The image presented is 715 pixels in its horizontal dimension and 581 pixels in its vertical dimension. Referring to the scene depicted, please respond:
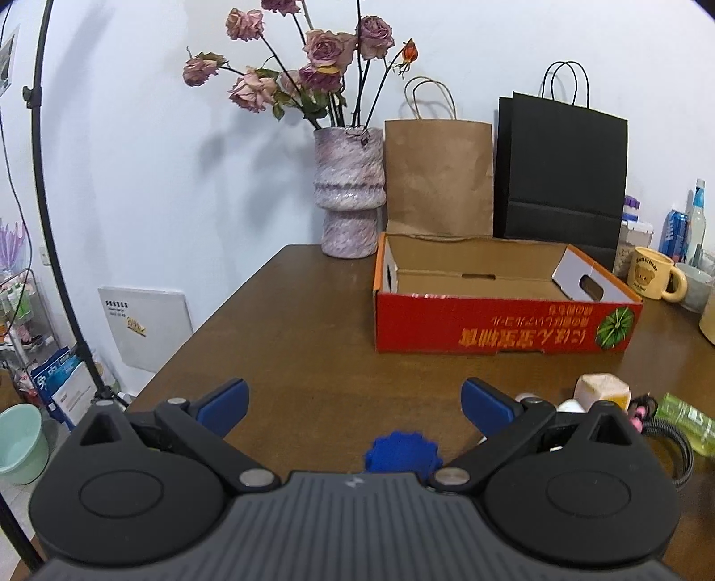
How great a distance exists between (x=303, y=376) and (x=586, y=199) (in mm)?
564

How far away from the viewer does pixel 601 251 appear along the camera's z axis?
0.51 metres

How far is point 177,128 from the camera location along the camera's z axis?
65.7cm

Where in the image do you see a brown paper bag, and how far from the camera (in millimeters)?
[438, 174], 569 millimeters

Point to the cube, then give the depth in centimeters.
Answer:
[601, 389], 21.3 centimeters

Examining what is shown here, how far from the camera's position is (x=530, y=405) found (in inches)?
3.59

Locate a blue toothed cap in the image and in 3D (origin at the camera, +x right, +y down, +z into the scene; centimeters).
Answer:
(400, 452), at (3.1, 10.5, 21.0)

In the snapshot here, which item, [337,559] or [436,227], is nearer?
[337,559]

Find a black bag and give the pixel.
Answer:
(563, 170)

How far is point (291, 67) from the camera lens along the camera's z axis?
569 mm

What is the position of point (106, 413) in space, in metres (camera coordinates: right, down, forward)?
(-0.073, 0.034, 0.073)

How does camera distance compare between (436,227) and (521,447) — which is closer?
(521,447)

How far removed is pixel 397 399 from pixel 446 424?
50 millimetres

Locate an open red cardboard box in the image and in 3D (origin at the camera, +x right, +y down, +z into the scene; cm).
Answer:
[505,329], at (15.4, 3.2, 31.7)

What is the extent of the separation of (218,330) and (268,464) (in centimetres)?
21.8

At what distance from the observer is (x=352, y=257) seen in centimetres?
61.4

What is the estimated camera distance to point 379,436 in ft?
0.81

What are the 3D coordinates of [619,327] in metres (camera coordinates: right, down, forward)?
(0.310, 0.035, 0.301)

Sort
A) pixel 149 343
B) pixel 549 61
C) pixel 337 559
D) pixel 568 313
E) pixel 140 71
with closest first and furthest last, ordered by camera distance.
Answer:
pixel 337 559 → pixel 568 313 → pixel 549 61 → pixel 140 71 → pixel 149 343

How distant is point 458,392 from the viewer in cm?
28.8

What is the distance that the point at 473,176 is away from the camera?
55.6 cm

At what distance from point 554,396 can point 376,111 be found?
23.10 inches
